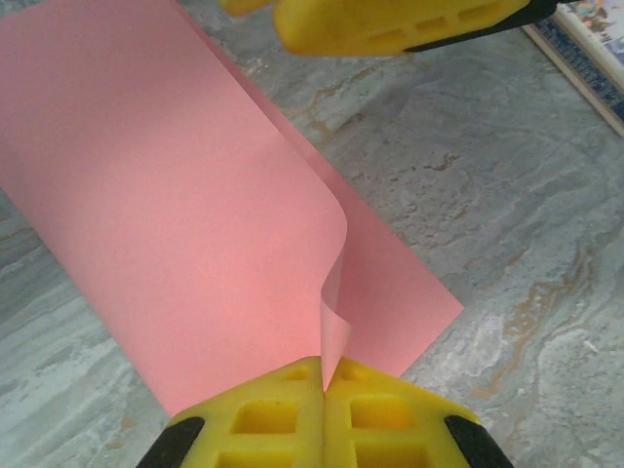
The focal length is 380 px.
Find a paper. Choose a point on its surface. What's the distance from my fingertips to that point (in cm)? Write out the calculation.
Where the fingertips would meet: pixel (322, 378), depth ≈ 9.3 cm
Paper: pixel (193, 216), depth ≈ 14.1 cm
Forward = object depth − fingertip depth = 14.1 − 9.3 = 4.8 cm
Right of the fingertips ≈ -4.7 cm
Down from the fingertips ≈ -4.2 cm
Distance = √(forward² + right² + down²) = √(4.8² + (-4.7)² + (-4.2)²) = 7.9 cm
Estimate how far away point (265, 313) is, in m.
0.14
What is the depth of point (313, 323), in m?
0.14
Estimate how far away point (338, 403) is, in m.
0.07
